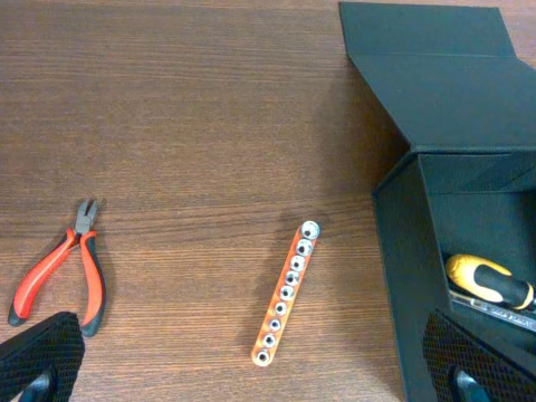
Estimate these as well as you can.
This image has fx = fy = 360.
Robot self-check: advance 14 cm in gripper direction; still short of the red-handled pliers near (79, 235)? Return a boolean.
true
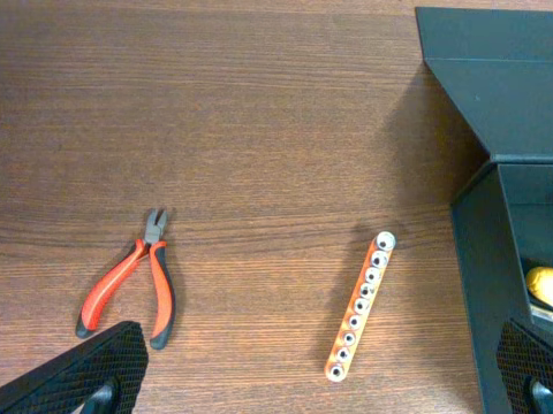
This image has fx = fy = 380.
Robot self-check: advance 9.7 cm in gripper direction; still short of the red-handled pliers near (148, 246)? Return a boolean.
true
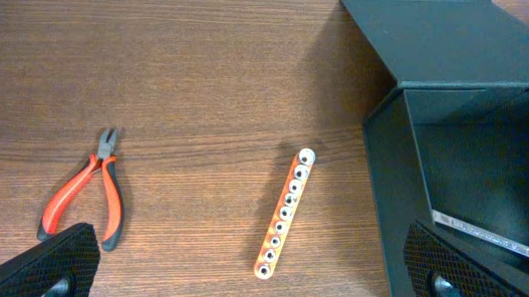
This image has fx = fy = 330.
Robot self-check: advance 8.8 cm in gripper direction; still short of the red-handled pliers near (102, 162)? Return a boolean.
true
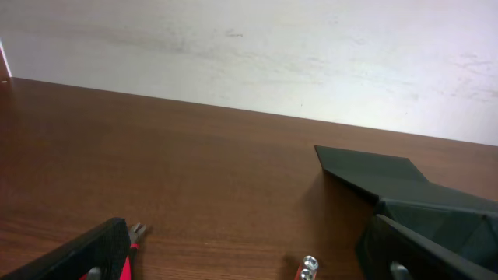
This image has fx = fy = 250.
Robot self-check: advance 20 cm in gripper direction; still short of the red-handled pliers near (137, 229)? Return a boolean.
false
